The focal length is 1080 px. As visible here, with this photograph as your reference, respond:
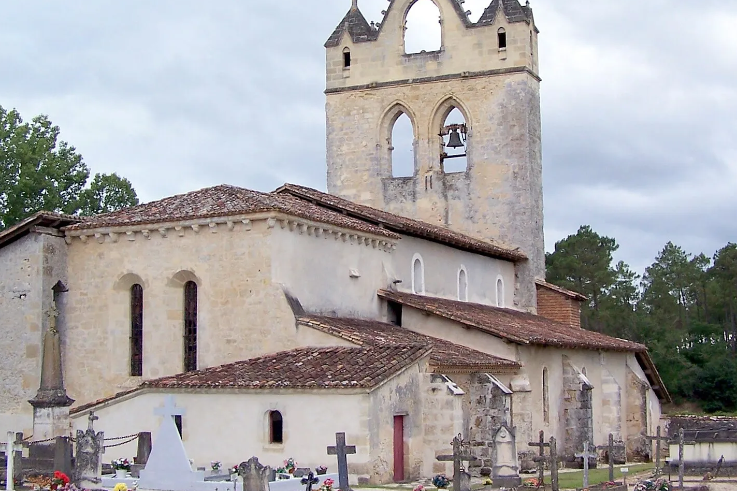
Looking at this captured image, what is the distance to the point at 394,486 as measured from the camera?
21846mm

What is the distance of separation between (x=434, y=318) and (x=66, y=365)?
9651 millimetres

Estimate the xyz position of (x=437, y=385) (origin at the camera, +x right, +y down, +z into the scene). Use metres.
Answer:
(1.52, 3.07, 23.66)

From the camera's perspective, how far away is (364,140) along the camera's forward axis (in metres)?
40.7

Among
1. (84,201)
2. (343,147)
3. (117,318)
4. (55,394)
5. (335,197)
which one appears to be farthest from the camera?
(84,201)

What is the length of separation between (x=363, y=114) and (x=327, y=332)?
17734 mm

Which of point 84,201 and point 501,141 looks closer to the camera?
point 501,141

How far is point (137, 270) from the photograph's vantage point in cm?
2706

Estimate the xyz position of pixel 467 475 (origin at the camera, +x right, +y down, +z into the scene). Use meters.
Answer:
(1.92, 4.42, 20.80)

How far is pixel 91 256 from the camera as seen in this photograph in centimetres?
2763

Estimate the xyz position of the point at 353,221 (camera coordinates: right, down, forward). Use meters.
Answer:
(-0.39, -0.64, 29.08)

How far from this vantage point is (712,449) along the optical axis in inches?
1068

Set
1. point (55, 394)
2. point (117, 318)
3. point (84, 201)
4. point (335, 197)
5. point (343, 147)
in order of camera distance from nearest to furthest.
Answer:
point (55, 394) → point (117, 318) → point (335, 197) → point (343, 147) → point (84, 201)

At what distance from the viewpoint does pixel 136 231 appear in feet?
88.6

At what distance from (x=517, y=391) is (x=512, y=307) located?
11834 millimetres

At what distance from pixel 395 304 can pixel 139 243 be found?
744 cm

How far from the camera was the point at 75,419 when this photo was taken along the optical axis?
24.7 metres

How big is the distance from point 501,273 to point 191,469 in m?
19.7

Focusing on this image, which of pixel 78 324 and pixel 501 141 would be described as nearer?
pixel 78 324

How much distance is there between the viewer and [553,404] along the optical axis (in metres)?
31.4

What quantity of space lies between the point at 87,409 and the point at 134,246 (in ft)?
14.9

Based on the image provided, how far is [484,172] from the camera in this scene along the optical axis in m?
39.4
